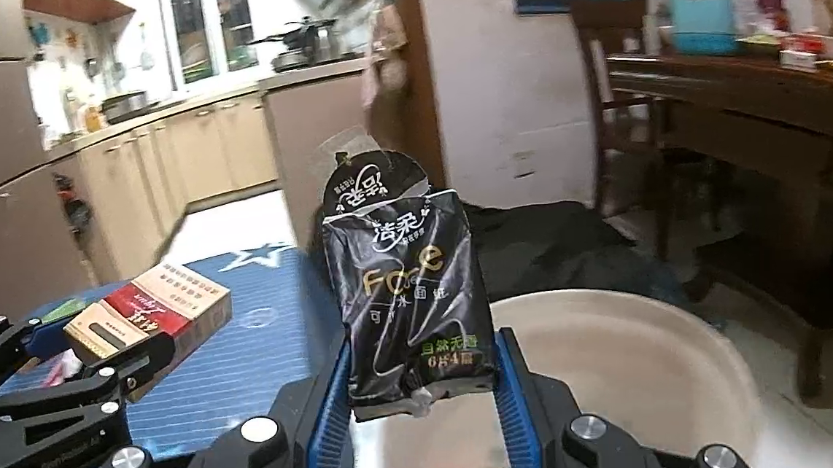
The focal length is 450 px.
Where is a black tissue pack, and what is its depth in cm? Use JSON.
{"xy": [400, 254], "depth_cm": 12.4}
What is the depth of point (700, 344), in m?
0.28
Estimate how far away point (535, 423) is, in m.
0.08
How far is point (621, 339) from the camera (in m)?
0.34
